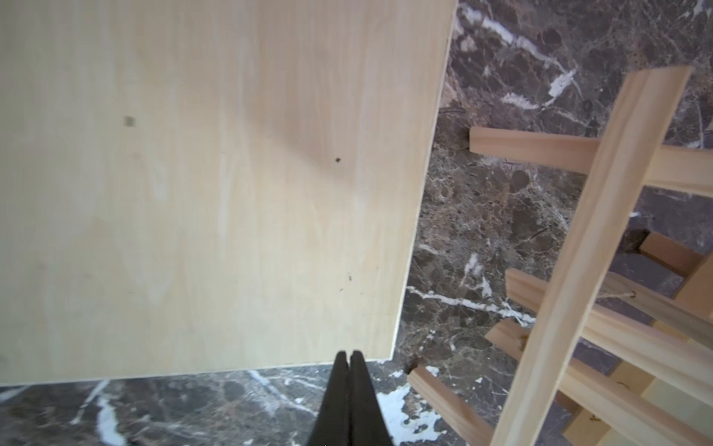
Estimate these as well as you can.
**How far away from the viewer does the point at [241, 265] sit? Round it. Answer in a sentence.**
Looking through the camera, the point at [241, 265] is about 6 inches away.

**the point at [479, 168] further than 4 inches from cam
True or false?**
True.

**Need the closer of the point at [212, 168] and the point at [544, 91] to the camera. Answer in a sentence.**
Of the point at [212, 168] and the point at [544, 91], nearest the camera position is the point at [212, 168].

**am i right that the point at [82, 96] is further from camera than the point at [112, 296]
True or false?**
False.

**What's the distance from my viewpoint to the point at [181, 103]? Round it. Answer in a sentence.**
In this image, the depth of the point at [181, 103] is roughly 5 inches.

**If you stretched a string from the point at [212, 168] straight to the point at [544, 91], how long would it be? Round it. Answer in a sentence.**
The vector from the point at [212, 168] to the point at [544, 91] has a length of 9 inches.

